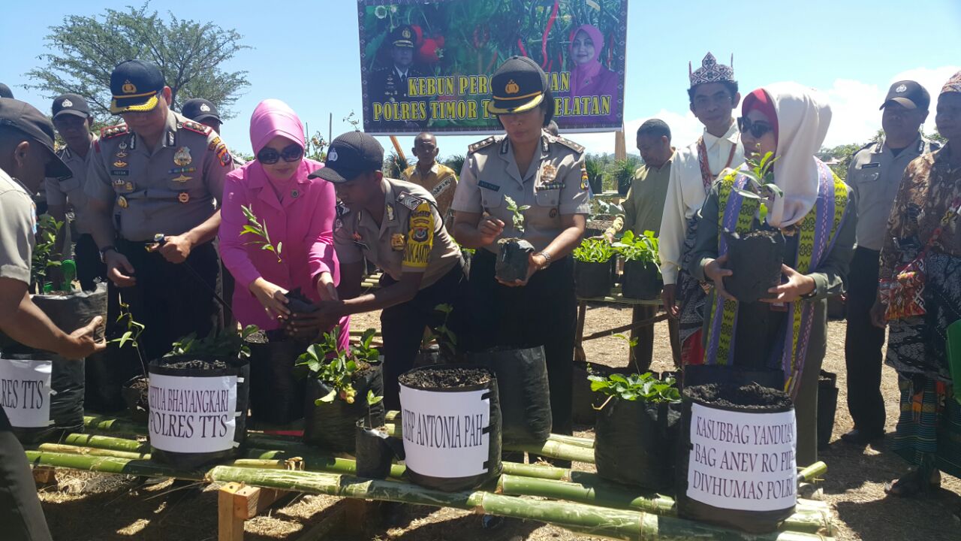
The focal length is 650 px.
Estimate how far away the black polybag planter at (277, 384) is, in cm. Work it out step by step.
Endpoints: (276, 330), (276, 426)
True size ≈ 38.6 cm
Size in the image = 426 - 330 = 96 px
Depth = focal length * true size / size in the image = 650 * 38.6 / 96 = 261.4 cm
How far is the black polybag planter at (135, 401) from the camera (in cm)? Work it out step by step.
Endpoints: (137, 375), (139, 422)
True size ≈ 20.1 cm
Size in the image = sqrt((139 - 137)^2 + (422 - 375)^2) = 47 px
Depth = focal length * true size / size in the image = 650 * 20.1 / 47 = 278.0 cm
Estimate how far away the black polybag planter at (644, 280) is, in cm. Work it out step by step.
Endpoints: (621, 280), (662, 280)
True size ≈ 27.0 cm
Size in the image = 662 - 621 = 41 px
Depth = focal length * true size / size in the image = 650 * 27.0 / 41 = 428.0 cm
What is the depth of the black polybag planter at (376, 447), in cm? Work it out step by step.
Endpoints: (379, 427), (379, 479)
True size ≈ 17.7 cm
Size in the image = 479 - 427 = 52 px
Depth = focal length * true size / size in the image = 650 * 17.7 / 52 = 221.2 cm
